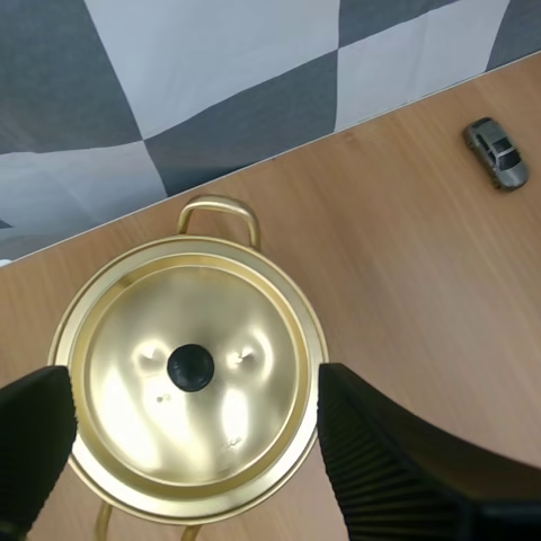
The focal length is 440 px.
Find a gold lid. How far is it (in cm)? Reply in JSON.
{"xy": [191, 344], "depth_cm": 24.7}
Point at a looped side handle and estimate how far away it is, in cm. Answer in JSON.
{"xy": [218, 203], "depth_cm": 27.1}
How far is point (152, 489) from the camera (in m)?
0.256
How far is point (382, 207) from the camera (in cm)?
36.8
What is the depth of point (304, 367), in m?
0.273
